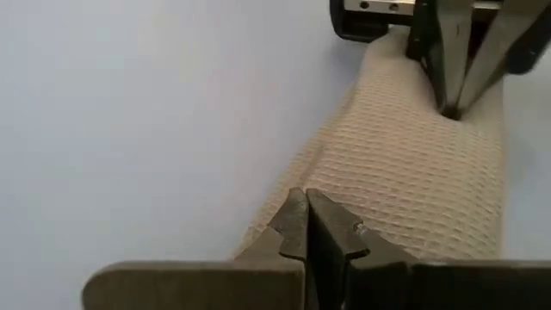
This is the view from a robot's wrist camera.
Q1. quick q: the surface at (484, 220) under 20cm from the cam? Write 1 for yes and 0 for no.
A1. 1

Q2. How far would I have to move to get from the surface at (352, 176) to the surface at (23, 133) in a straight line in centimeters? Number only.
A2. 15.4

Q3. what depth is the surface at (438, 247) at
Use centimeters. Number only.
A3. 9.8

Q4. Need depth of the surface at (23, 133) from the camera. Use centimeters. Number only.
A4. 13.2

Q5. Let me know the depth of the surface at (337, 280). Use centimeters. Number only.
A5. 6.4

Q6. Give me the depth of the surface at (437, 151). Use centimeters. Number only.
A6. 12.0

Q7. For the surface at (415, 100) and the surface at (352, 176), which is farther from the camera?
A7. surface at (415, 100)

